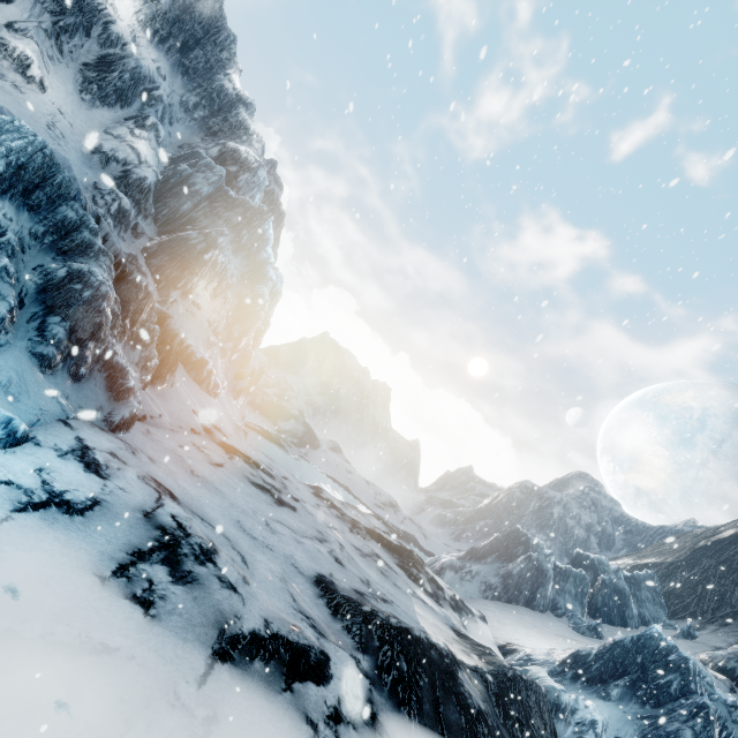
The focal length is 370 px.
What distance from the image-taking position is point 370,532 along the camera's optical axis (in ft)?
70.7

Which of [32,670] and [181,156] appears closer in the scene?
[32,670]

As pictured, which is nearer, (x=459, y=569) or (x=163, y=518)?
(x=163, y=518)

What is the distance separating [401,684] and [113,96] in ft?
105

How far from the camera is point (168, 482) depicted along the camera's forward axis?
9.66m

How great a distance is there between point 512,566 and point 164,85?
45.9 metres

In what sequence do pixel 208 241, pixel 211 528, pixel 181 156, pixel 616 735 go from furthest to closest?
pixel 181 156, pixel 208 241, pixel 616 735, pixel 211 528

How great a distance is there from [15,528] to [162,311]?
12170 mm

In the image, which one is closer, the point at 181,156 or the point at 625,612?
the point at 181,156

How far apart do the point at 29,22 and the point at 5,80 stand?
15.3 ft

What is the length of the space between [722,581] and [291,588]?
42.5 metres

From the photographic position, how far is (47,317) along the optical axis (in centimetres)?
895

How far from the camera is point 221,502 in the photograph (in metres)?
11.2

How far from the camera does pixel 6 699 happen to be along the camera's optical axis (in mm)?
3506

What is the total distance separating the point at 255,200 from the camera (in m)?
30.5

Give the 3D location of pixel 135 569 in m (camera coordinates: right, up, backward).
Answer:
(-3.73, -3.20, -5.89)

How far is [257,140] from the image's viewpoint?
114 feet

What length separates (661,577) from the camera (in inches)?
1352

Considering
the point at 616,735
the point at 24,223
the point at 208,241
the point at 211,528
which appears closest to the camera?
the point at 211,528

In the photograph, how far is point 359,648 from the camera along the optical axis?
8.45 metres

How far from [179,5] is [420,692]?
4447cm

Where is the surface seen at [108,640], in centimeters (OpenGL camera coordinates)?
(-326, -341, -463)

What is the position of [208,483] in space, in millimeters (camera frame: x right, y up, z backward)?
(-5136, -3663, -11781)
